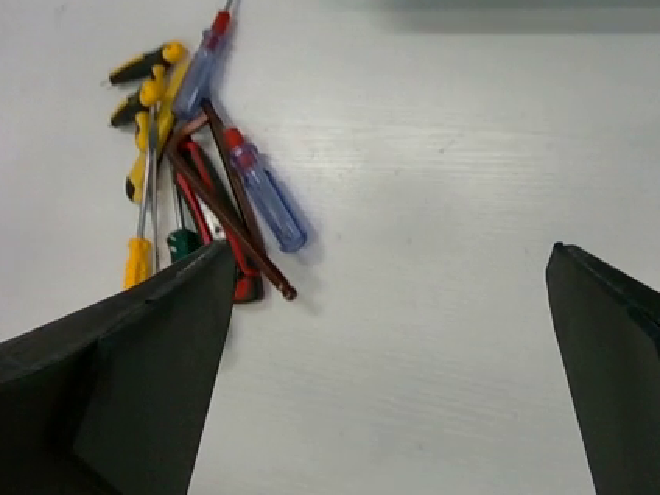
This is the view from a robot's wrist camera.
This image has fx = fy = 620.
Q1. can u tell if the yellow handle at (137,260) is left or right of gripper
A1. left

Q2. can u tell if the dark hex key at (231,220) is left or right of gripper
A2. left

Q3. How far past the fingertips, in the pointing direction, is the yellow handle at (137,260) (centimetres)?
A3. 17.5 centimetres

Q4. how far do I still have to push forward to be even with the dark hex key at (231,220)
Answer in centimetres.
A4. 18.7 centimetres

